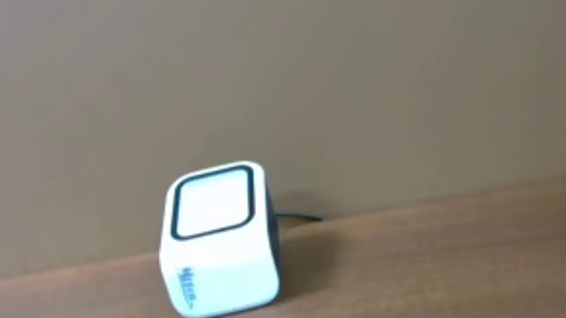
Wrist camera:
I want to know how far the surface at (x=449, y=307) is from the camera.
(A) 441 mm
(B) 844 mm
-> A
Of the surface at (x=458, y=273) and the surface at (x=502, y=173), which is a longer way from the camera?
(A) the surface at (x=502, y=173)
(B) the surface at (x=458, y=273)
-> A
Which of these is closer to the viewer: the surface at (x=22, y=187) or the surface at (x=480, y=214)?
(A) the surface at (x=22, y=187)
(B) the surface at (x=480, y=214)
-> B
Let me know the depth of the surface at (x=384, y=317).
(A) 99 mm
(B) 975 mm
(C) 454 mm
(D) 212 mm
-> C
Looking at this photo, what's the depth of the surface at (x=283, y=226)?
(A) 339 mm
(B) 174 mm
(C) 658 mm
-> C
